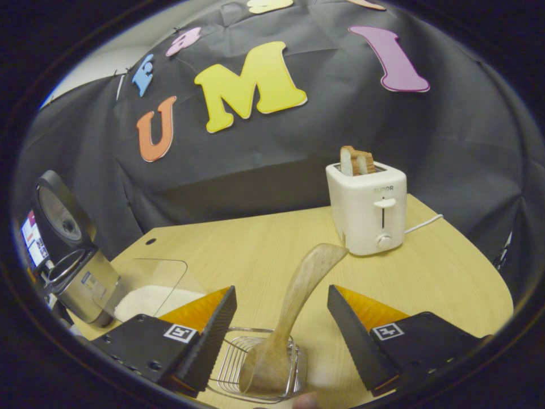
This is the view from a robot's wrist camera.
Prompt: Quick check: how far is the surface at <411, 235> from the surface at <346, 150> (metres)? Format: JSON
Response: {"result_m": 0.256}

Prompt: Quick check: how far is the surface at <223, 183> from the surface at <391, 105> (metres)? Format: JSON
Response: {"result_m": 0.603}

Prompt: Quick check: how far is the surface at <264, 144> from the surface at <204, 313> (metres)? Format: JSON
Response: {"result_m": 0.525}

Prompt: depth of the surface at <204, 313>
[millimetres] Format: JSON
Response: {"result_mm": 90}

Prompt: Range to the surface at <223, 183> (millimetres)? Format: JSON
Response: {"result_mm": 640}

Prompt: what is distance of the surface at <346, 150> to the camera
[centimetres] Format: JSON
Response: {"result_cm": 37.1}

